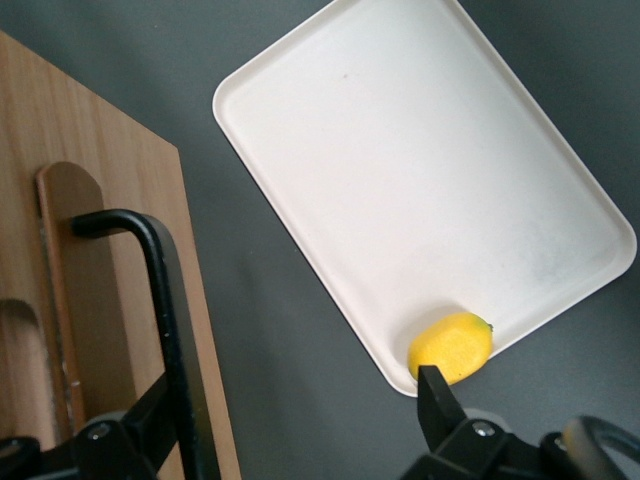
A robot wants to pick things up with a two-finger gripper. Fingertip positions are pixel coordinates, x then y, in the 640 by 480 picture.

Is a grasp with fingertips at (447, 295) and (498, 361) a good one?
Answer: Yes

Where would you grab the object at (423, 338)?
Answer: [[446, 388], [462, 296]]

